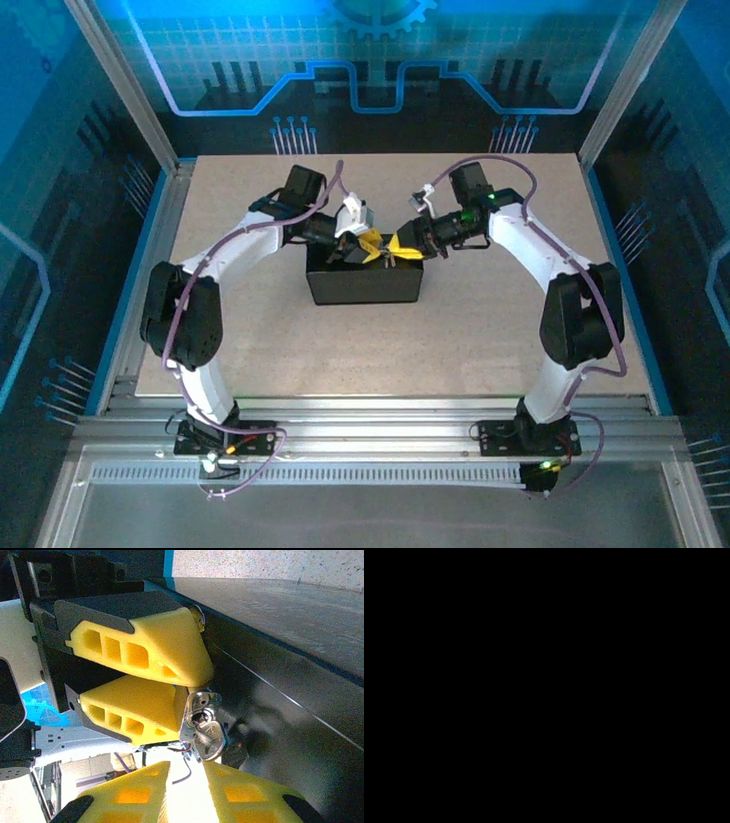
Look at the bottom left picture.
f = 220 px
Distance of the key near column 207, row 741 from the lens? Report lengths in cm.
9.4
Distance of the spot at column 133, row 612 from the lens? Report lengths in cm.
9.3
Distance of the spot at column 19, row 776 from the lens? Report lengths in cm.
38.7
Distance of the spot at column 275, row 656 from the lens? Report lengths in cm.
7.5
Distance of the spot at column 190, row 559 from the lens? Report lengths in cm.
48.5
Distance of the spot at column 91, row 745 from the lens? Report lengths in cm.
43.7
